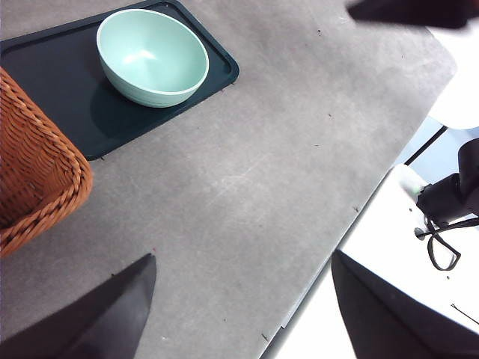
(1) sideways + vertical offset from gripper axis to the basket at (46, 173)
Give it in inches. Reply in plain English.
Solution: To center the basket at (46, 173) on the tool axis, the gripper moves 6.8 inches to the left and 1.1 inches down.
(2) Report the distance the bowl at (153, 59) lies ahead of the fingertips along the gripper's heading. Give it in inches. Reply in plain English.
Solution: Only counting the approach direction, the bowl at (153, 59) is forward of the fingertip plane by 14.0 inches.
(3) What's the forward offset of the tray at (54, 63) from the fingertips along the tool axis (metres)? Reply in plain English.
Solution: Projected onto the approach axis, the distance from the fingertips to the tray at (54, 63) comes to 0.297 metres.
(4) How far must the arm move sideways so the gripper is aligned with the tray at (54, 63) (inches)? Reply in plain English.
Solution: The sideways correction needed to align the end effector with the tray at (54, 63) is 8.4 inches to the left.
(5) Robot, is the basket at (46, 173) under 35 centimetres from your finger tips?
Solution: Yes.
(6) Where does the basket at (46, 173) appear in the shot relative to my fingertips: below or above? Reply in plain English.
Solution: In the shot, the basket at (46, 173) is above the fingertips.
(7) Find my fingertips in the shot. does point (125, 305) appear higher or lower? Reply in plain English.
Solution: Point (125, 305) is lower in the shot.
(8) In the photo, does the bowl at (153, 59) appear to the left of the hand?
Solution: Yes.
